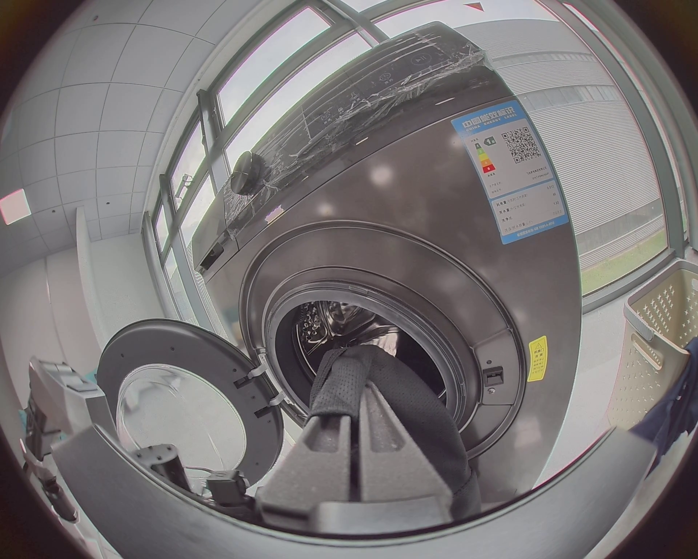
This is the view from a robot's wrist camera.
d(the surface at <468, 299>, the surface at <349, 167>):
0.164 m
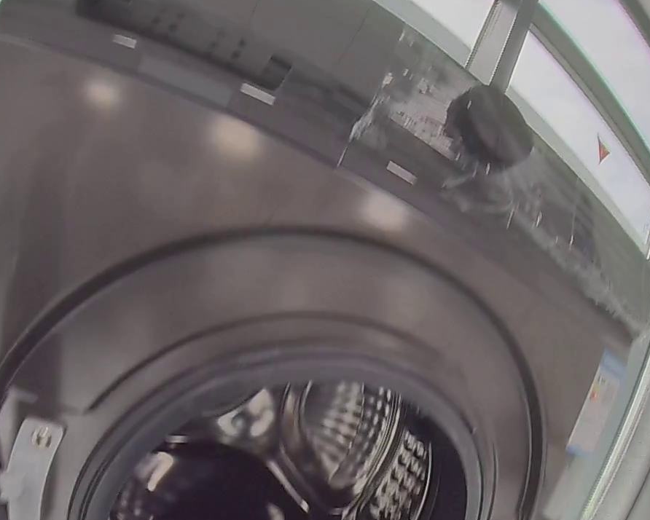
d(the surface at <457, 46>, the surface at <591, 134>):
0.735 m
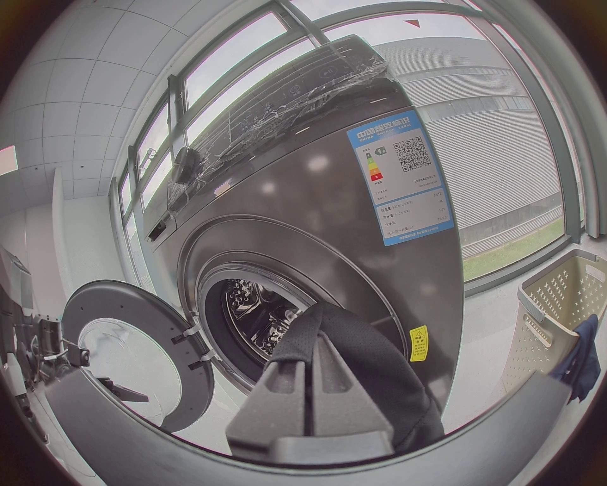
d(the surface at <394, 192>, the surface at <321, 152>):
0.075 m
